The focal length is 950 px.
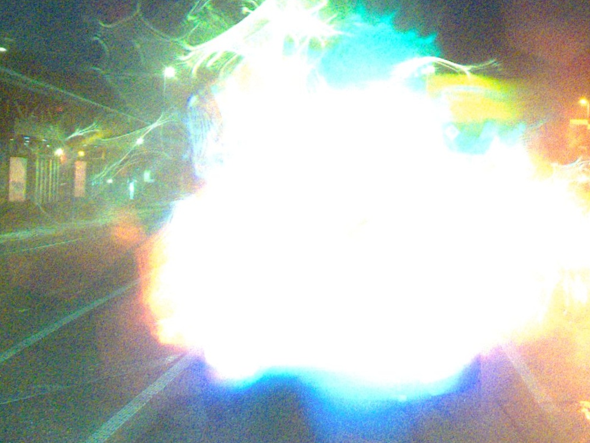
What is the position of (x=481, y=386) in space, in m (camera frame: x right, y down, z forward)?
(1.10, 0.93, 5.56)

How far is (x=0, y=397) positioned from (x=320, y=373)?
2667 mm

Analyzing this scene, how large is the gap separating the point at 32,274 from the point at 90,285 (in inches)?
70.5

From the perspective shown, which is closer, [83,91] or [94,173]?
[94,173]

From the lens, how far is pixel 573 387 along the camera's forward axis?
692cm

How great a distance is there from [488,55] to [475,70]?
1.07 meters

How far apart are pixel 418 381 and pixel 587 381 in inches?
92.6

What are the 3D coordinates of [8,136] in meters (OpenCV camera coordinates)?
(-9.01, -2.59, 31.26)

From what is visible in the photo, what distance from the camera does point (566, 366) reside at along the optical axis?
25.5ft

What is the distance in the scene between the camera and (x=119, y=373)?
7723mm

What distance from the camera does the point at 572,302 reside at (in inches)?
407

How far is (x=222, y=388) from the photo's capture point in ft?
18.7

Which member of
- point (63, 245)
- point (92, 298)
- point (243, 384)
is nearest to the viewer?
point (243, 384)

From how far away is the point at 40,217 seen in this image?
30081mm

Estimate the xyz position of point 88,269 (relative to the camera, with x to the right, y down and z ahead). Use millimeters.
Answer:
(-3483, 766, 16715)

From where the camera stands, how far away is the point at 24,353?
28.6 feet

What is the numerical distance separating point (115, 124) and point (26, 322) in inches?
1850

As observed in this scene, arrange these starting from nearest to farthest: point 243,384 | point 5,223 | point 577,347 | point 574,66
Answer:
point 243,384, point 577,347, point 5,223, point 574,66

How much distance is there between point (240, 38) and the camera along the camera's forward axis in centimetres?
2347

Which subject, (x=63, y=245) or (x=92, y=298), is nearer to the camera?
(x=92, y=298)

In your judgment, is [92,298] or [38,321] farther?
[92,298]

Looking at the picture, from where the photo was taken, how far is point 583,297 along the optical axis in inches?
378

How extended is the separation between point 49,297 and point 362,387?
26.5 ft
